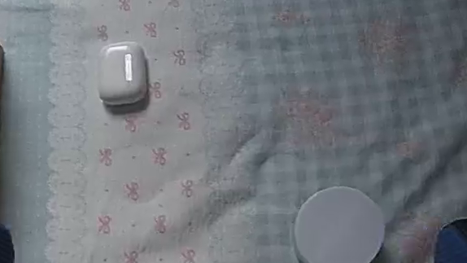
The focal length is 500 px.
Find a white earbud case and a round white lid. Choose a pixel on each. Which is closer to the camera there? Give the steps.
White earbud case: pixel (124, 74), depth: about 44.1 cm
Round white lid: pixel (338, 230), depth: about 35.8 cm
Depths: 35.8 < 44.1
Closer to the camera: round white lid
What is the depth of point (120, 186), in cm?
42.3
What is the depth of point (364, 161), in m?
0.415
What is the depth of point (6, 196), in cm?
42.2
